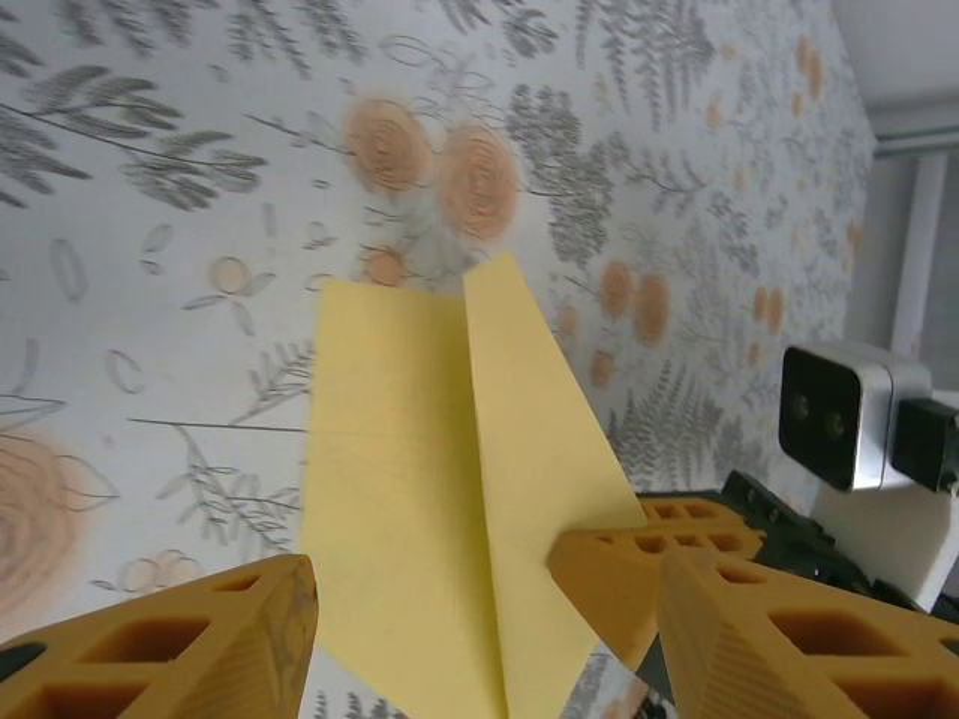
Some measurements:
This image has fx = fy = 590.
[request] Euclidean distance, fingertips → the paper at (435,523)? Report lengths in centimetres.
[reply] Something like 11.4 centimetres.
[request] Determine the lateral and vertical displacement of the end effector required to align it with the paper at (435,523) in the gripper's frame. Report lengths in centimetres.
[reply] The gripper should go 1.6 centimetres to the left and 6.7 centimetres down.
